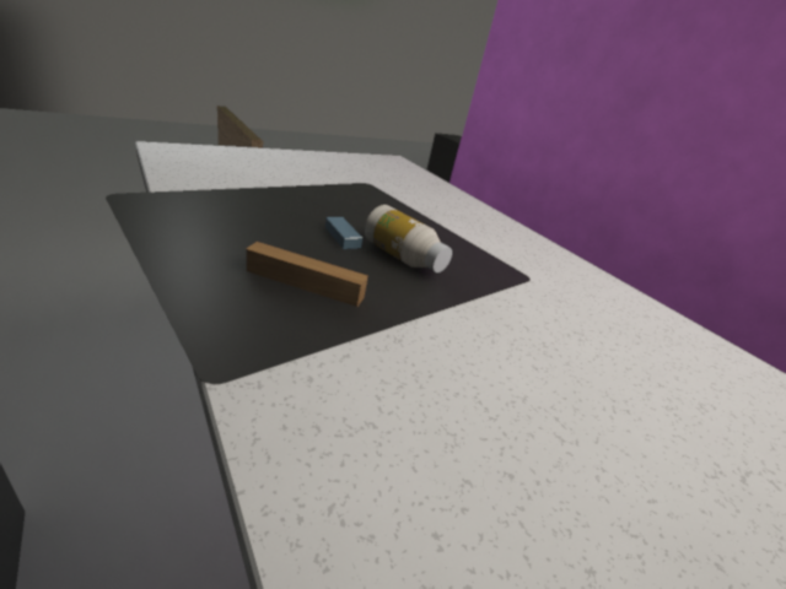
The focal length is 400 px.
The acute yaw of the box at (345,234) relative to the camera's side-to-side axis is 62°.
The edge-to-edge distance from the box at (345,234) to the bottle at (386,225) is 7 millimeters.
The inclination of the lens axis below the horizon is 31°.
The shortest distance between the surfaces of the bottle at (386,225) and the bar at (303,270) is 77 millimeters.
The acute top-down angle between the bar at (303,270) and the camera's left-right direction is 16°.
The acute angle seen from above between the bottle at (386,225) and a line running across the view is 44°.
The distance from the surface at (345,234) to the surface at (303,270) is 111 millimeters.
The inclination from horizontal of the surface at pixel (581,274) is 0°.
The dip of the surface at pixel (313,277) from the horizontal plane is 89°.
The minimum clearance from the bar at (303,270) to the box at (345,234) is 84 millimeters.
